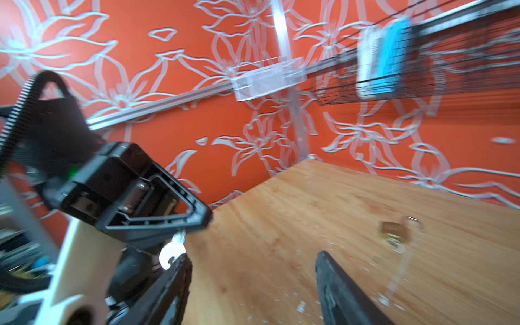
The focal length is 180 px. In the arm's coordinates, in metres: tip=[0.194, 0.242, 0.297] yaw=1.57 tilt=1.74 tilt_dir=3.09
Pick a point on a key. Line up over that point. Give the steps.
Key: pixel (172, 250)
Where the gripper would land: below the picture
Offset right in the picture ≈ -0.065 m
Offset up in the picture ≈ 0.037 m
Picture right, in the arm's axes = (cos(yaw), sin(yaw)) = (cos(1.57), sin(1.57)) = (0.001, 1.000)
Picture up, in the arm's axes = (-sin(yaw), cos(yaw)) = (-1.000, 0.001)
Move = offset right × picture right + offset up × picture up = -0.065 × (0.001, 1.000) + 0.037 × (-1.000, 0.001) = (-0.037, -0.065) m
Target = tip + move = (0.194, 0.242) + (-0.037, -0.065) = (0.157, 0.177) m
Length of the move = √((-0.037)² + (-0.065)²) = 0.075 m
Lined up before the move (within 0.02 m)? 0.075 ≥ 0.02, so no
